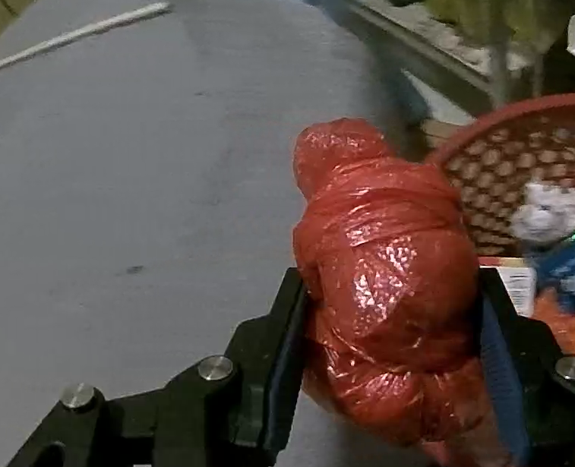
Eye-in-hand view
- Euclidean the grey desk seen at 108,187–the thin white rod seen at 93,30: 23 centimeters
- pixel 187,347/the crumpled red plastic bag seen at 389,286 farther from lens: pixel 187,347
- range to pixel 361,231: 10 centimeters
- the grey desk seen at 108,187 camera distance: 31 centimeters
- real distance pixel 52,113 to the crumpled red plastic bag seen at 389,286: 41 centimeters
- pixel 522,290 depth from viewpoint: 29 centimeters
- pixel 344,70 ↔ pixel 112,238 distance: 18 centimeters
